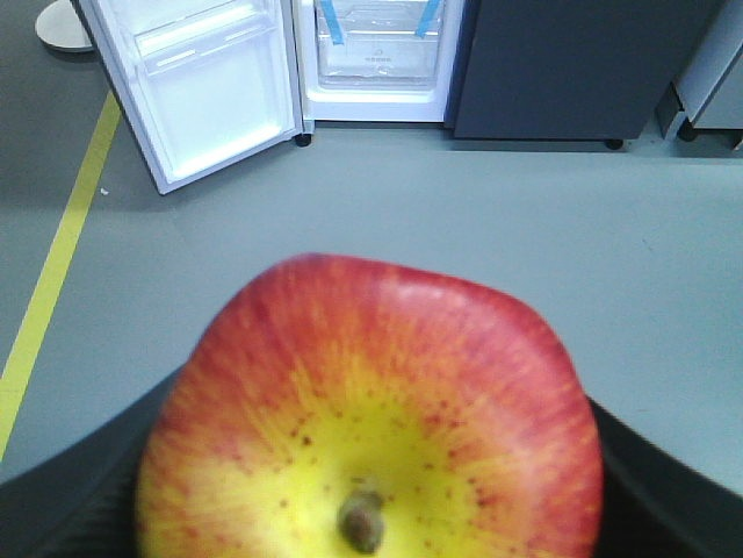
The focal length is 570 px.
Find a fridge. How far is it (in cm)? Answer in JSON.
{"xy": [217, 80], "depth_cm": 119.5}
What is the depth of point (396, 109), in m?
1.487
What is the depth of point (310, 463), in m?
0.081
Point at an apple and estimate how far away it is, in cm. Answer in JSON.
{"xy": [383, 409], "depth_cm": 8.3}
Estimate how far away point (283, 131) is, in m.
1.408
